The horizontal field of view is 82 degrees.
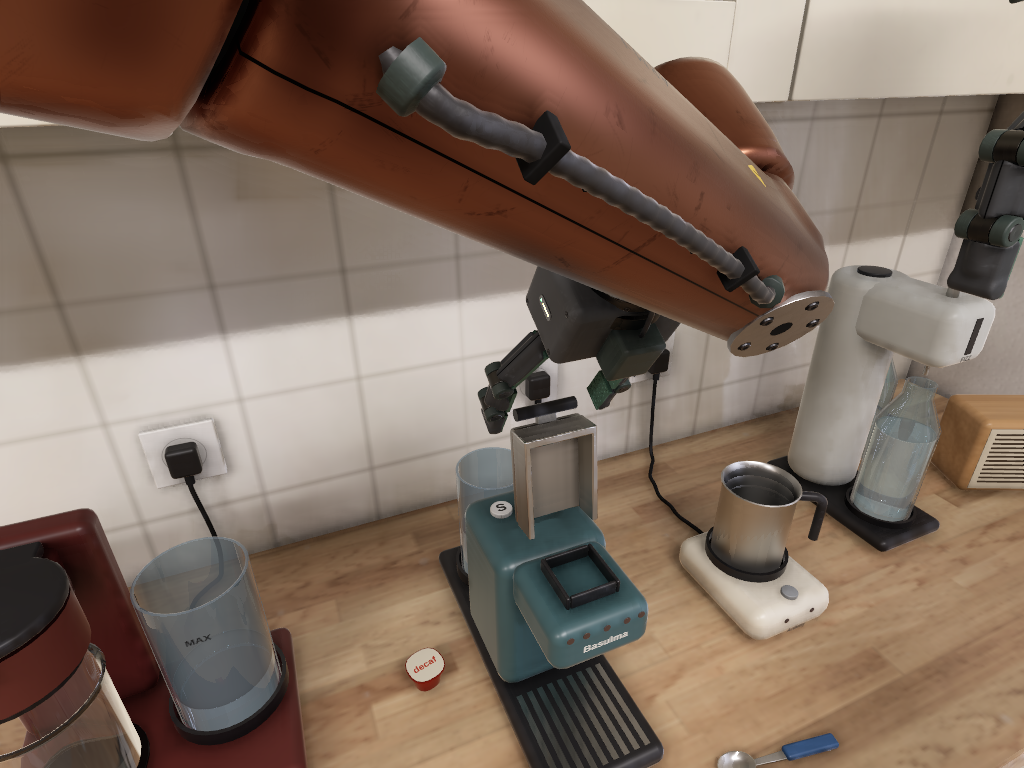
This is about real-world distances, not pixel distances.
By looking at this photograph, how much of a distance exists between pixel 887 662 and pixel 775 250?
697 mm

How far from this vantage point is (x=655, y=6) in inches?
16.77

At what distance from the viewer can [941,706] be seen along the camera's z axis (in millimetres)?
644

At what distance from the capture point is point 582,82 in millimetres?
133

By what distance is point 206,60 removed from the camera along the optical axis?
90mm

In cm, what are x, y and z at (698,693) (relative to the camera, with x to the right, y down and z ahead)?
(20.8, 34.5, 66.1)

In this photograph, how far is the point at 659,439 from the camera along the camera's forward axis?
110.2cm

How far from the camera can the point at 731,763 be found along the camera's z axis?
1.939 ft

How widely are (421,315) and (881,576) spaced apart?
723 mm

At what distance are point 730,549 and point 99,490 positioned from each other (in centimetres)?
79.1

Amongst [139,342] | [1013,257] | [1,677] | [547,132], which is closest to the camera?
[547,132]

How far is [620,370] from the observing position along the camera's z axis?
1.255ft

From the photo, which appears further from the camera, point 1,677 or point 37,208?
point 37,208

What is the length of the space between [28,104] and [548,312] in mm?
308

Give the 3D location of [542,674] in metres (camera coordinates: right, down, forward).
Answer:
(0.034, 0.322, 0.657)

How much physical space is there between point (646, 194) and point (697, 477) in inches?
36.40

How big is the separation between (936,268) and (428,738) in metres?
1.279

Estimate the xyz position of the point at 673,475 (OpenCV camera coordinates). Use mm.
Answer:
(278, 157, 1021)

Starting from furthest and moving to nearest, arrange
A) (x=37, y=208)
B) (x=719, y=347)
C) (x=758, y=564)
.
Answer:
(x=719, y=347) → (x=758, y=564) → (x=37, y=208)

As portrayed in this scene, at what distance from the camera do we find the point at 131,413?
71.6 cm

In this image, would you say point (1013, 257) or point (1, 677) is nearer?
point (1013, 257)

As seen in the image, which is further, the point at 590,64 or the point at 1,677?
the point at 1,677

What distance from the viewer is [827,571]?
82.0 cm
